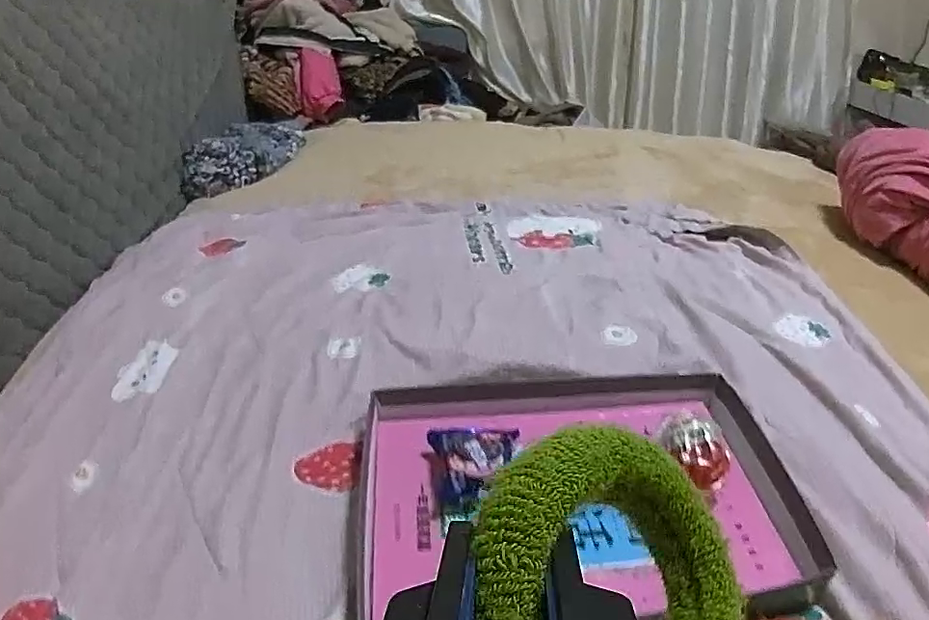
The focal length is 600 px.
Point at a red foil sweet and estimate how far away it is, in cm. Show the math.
Location: (695, 448)
Opposite edges: (674, 416), (725, 478)
Size in the image = √((725 - 674)² + (478 - 416)²) = 80 px
Real size ≈ 5.9 cm
Depth = focal length · real size / size in the image = 600 · 5.9 / 80 = 44.2 cm
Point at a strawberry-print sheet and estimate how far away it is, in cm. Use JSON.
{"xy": [141, 498], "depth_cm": 38.5}
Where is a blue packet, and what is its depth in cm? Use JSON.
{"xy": [468, 458], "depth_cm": 42.5}
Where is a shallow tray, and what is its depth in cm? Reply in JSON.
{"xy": [782, 488], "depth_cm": 41.6}
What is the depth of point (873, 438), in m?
0.479
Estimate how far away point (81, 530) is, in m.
0.348
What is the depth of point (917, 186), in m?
0.779
